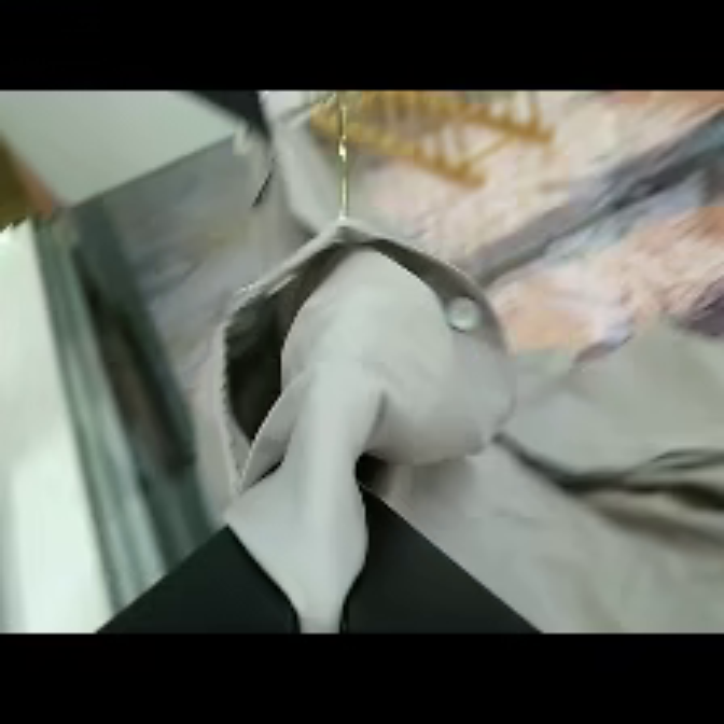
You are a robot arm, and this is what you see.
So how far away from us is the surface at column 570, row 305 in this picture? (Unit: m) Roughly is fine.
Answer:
0.63 metres
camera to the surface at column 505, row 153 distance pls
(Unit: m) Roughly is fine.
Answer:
0.84 metres
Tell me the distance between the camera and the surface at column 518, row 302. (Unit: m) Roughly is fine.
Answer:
0.65 metres
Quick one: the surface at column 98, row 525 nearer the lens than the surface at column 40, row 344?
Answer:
yes
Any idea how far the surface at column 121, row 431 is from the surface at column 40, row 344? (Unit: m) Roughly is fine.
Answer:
0.20 metres
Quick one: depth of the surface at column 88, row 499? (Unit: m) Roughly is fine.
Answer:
0.62 metres
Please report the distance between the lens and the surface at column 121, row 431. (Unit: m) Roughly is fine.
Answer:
0.69 metres
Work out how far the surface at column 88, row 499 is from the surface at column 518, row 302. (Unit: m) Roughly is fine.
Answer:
0.41 metres
